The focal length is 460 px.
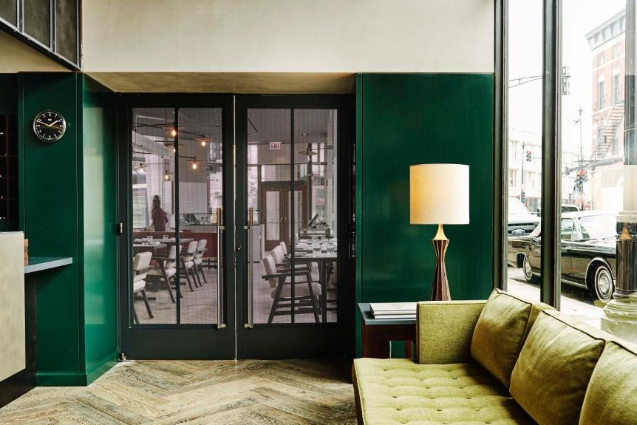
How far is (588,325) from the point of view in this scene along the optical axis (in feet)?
5.63

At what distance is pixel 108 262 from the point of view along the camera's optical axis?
3970mm

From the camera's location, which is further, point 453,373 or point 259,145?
point 259,145

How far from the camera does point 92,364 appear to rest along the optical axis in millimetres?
3642

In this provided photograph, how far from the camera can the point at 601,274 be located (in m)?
2.10

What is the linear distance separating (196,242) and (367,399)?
2.48 metres

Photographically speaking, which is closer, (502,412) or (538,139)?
(502,412)

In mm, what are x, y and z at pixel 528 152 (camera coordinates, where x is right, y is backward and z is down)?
(1386, -2976, -395)

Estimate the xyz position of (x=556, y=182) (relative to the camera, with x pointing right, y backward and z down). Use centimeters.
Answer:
(136, -256, -17)

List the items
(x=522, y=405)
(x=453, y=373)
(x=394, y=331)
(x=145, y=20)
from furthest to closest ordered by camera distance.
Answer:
(x=145, y=20)
(x=394, y=331)
(x=453, y=373)
(x=522, y=405)

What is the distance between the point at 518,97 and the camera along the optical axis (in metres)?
3.14

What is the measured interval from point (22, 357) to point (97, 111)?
192 centimetres

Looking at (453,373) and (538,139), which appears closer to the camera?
(453,373)

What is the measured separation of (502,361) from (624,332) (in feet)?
1.73

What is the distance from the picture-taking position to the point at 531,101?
2892 mm

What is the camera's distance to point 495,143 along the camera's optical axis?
3.47 metres

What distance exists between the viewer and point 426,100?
3502 mm

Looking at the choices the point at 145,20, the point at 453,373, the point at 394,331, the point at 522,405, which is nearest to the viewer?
the point at 522,405

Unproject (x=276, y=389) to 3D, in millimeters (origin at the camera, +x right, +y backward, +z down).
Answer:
(-306, -3380, 1307)

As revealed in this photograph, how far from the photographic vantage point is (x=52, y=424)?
2902mm

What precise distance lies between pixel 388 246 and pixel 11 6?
2.89m

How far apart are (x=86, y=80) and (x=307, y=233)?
6.99 feet

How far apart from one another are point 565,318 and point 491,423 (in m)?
0.53
